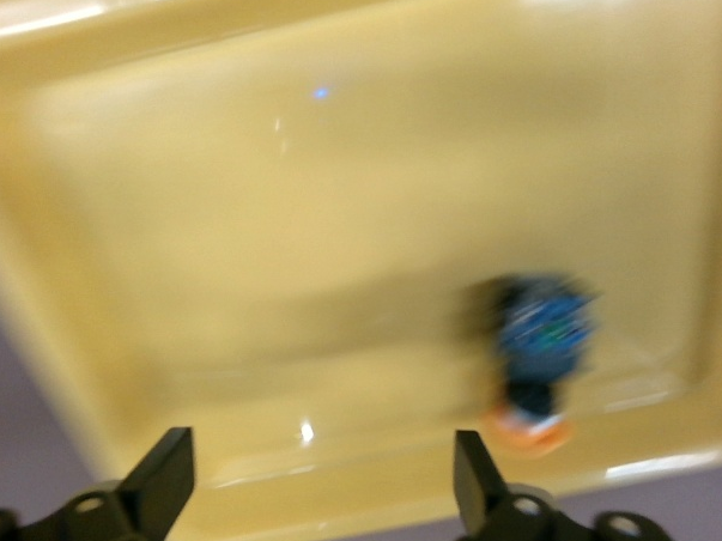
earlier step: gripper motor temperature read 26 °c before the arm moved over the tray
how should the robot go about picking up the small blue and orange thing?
wait until the view is steady, then close the fingers gently around its body without bumping the tray wall.
Could you work out the distance between the yellow tray at pixel (273, 225) and the spot at (247, 138)?
~3.8 centimetres
Is the yellow tray at pixel (273, 225) less than 30 centimetres out from the lens?
Yes
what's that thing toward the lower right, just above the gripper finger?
it's a blurry small item with a blue and dark grey body and an orange end, but it's too blurred to say exactly what it is.
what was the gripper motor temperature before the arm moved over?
26 °c
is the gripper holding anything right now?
no, nothing between the fingers
